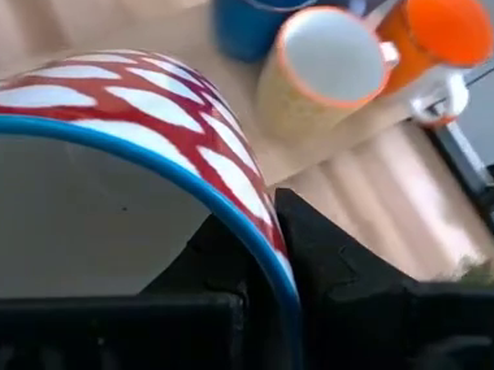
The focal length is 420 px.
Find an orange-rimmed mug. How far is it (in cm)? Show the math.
Location: (329, 65)
Edges: (273, 53), (366, 103)
Size in the image = √((366 - 273)² + (103 - 53)²) = 106 px
Real size ≈ 7.7 cm
Distance from the camera = focal length × real size / size in the image = 420 × 7.7 / 106 = 30.5 cm
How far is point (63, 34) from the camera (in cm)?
44.5
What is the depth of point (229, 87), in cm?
40.9
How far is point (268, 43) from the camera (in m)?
0.378
